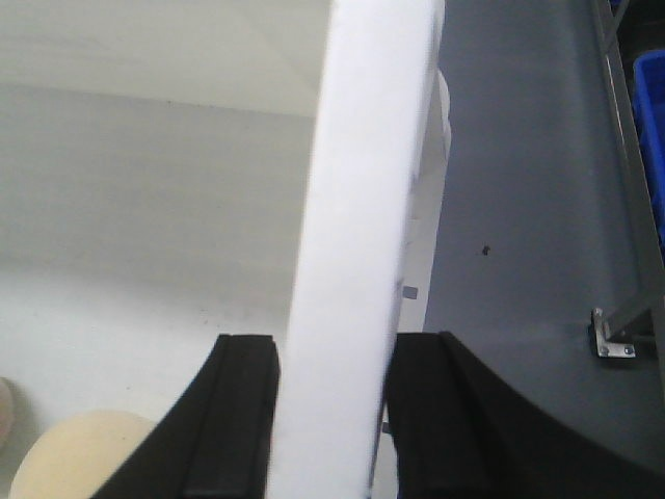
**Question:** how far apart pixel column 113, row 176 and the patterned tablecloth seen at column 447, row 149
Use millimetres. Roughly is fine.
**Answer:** Patterned tablecloth not found

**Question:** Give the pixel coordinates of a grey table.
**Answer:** column 519, row 209

